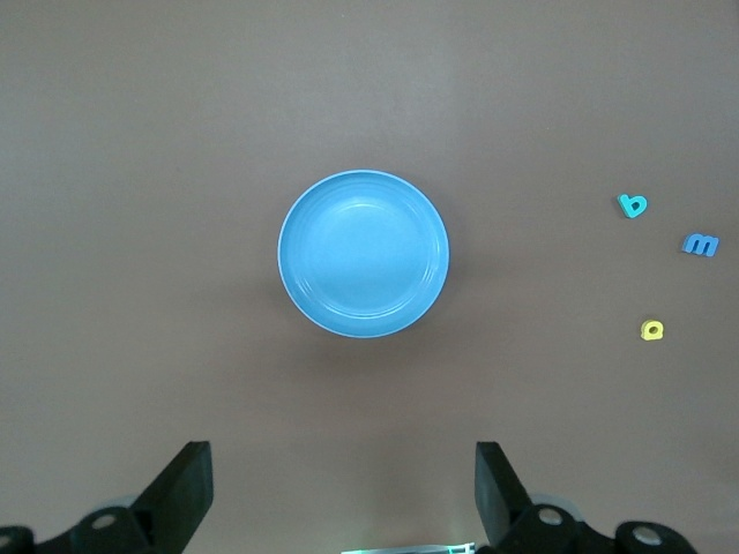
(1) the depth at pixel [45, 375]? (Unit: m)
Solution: Somewhere near 0.576m.
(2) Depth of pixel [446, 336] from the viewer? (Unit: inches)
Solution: Pixel [446, 336] sits about 22.3in away.
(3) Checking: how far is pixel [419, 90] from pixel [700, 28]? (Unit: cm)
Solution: 31.1cm
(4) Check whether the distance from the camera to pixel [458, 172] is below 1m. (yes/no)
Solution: yes
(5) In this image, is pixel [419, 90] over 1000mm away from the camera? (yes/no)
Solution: no
